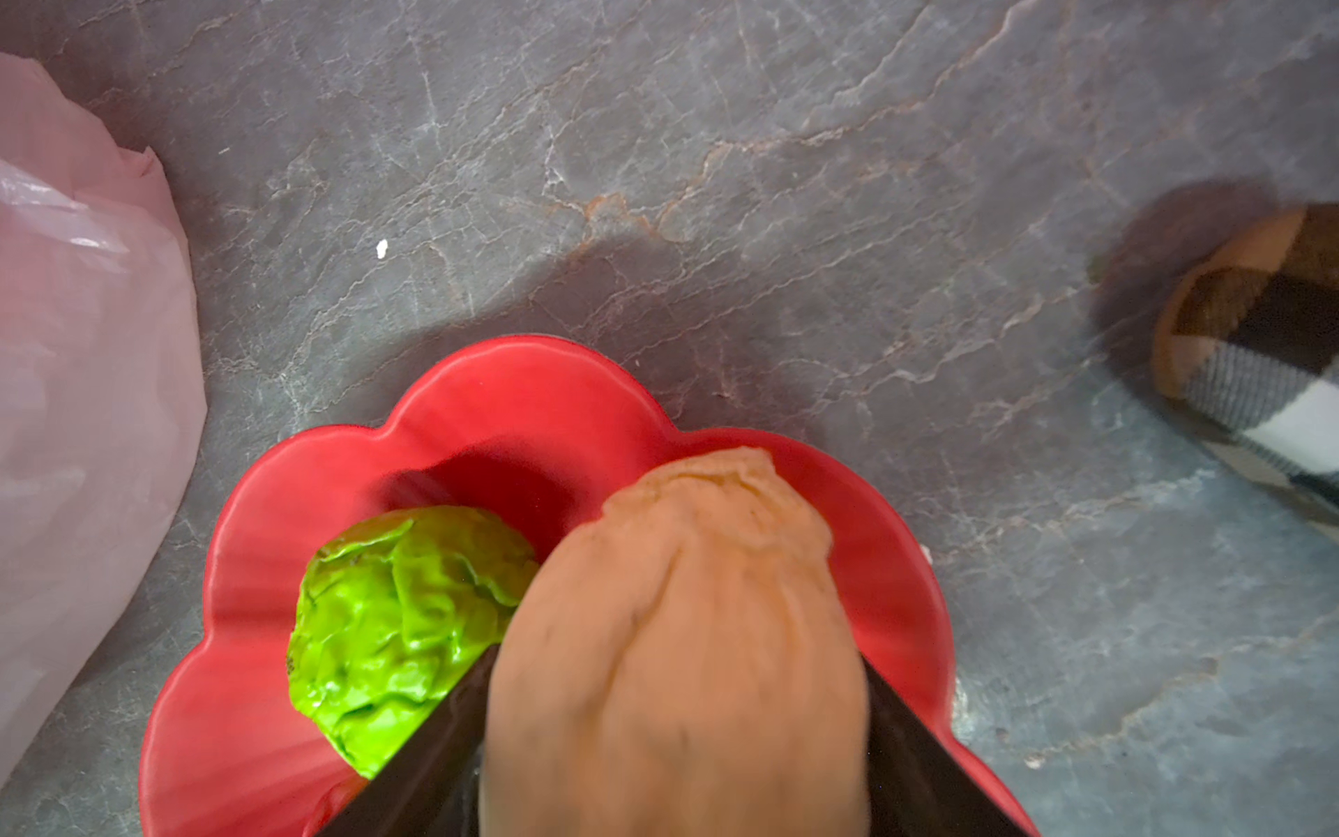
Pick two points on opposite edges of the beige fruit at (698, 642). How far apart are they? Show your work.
Physical size: about 5.6 cm
Endpoints: (503, 642), (855, 642)
Apparent size = 855 - 503 = 352 px
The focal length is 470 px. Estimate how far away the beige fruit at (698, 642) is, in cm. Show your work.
Depth = focal length * physical size / apparent size = 470 * 5.6 / 352 = 7.5 cm
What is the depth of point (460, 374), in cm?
13.4
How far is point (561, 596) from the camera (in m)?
0.08
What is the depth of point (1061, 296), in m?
0.15
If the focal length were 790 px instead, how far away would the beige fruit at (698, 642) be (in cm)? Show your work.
Depth = focal length * physical size / apparent size = 790 * 5.6 / 352 = 12.6 cm
